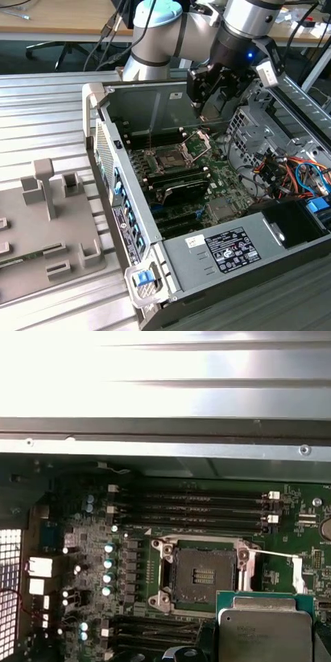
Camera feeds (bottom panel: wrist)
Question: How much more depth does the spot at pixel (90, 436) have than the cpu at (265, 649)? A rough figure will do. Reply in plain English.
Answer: About 33 millimetres.

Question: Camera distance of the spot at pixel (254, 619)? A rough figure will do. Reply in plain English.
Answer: Estimated at 138 millimetres.

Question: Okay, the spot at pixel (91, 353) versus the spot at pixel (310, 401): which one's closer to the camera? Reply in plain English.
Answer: Going with the spot at pixel (310, 401).

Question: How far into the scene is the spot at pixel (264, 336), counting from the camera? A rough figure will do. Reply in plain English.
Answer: About 307 millimetres.

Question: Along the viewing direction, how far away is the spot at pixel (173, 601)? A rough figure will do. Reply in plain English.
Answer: I'd say 295 millimetres.

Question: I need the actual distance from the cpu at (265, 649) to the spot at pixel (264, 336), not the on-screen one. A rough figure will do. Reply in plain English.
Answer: approx 286 millimetres

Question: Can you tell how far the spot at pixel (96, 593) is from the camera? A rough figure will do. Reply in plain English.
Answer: About 319 millimetres from the camera.

